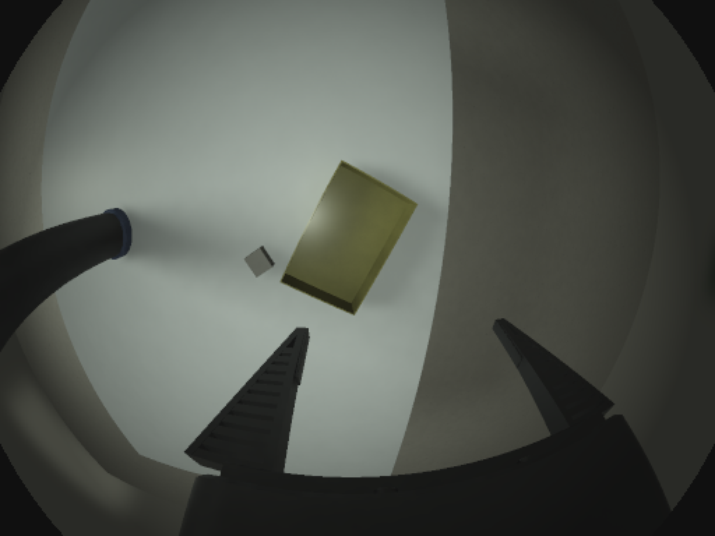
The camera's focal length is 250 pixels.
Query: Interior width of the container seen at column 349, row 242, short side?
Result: approximately 110 mm
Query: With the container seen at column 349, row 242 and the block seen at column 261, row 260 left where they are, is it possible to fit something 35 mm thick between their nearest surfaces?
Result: no
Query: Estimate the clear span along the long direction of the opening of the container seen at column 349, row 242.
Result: approximately 173 mm
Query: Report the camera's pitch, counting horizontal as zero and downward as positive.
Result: approximately 72 deg
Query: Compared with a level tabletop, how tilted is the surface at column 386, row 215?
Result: approximately 0 deg
